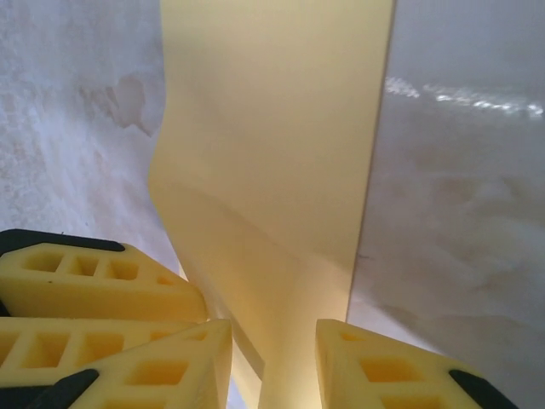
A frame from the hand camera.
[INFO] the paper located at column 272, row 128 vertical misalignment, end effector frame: up 5 centimetres
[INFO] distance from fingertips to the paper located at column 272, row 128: 6 centimetres
